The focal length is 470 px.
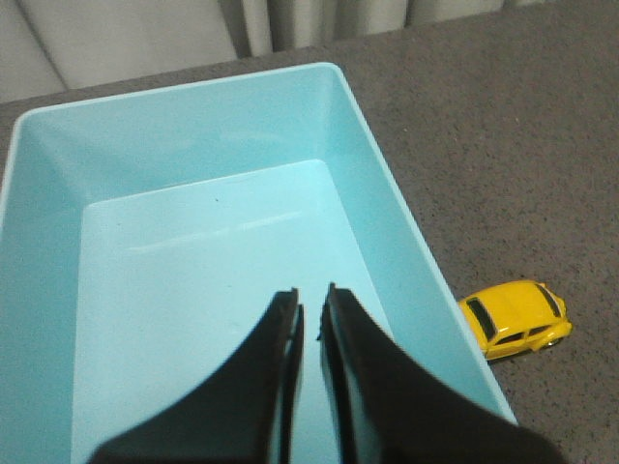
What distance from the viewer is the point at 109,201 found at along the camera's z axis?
0.413m

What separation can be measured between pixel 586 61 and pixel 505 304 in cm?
37.2

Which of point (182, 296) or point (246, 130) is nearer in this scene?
point (182, 296)

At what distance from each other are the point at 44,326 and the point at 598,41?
0.634 meters

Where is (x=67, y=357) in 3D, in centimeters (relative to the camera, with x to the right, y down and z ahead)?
(-16.1, 9.7, 31.7)

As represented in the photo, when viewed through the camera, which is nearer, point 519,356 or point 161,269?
point 519,356

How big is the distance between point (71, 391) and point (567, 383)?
0.329 m

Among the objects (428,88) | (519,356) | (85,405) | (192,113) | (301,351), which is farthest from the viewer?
(428,88)

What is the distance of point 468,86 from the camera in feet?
1.695

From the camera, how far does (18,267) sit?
0.918 feet

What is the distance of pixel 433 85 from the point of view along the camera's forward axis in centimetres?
51.9

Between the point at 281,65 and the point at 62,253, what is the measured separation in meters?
0.320

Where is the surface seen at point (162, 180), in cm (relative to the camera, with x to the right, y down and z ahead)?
(-12.9, -2.6, 41.4)

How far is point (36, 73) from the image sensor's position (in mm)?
489

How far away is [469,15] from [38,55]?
0.501m

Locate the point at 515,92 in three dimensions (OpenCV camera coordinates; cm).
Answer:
(21.9, -12.6, 51.0)

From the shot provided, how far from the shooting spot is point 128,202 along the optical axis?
0.413 meters

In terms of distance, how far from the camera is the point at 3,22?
17.13 inches

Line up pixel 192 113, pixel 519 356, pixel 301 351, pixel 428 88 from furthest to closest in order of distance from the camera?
1. pixel 428 88
2. pixel 192 113
3. pixel 519 356
4. pixel 301 351

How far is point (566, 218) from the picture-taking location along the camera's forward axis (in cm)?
40.5

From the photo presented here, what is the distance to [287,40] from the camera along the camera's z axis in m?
0.567

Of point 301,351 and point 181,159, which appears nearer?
point 301,351

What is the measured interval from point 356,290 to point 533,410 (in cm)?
13.9
